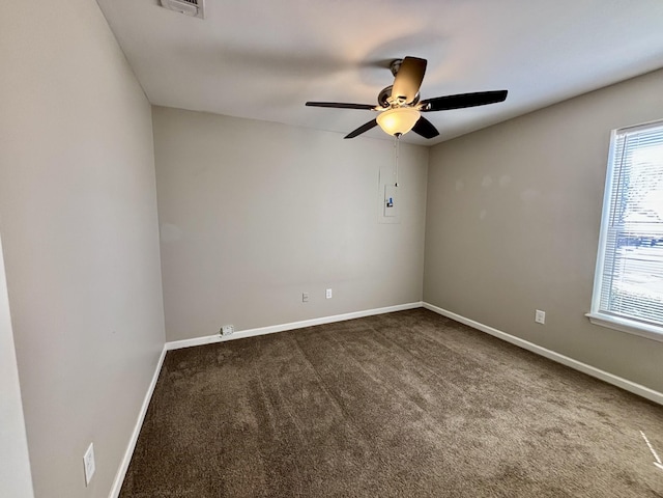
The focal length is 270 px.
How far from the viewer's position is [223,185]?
2.90m

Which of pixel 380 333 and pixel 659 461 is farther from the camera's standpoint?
pixel 380 333

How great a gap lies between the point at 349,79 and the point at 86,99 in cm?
172

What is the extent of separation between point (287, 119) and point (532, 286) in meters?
3.23

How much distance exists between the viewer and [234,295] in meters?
3.07

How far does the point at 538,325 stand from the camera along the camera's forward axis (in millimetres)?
2818

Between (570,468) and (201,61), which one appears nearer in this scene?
(570,468)

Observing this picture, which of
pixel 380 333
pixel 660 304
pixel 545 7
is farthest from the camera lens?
pixel 380 333

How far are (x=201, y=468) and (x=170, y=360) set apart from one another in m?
1.42

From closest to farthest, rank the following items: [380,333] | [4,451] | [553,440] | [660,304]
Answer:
1. [4,451]
2. [553,440]
3. [660,304]
4. [380,333]

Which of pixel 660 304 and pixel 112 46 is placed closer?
pixel 112 46

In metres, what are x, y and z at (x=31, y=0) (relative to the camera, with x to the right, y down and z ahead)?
(-0.94, -0.78, 0.84)

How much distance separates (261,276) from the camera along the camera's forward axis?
125 inches

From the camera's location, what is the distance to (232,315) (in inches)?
121

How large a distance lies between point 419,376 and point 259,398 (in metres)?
1.39

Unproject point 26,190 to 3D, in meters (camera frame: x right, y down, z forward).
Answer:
(-0.90, -0.17, 0.79)

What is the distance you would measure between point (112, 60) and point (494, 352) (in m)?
3.95

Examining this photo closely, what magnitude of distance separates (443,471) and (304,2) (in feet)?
8.67

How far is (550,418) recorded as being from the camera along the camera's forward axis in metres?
1.90

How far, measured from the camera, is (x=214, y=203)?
2891 millimetres

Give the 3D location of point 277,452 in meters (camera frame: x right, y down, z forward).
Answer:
(-0.33, 1.22, 1.61)

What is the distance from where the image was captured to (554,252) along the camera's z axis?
8.75ft

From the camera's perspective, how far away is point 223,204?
293cm
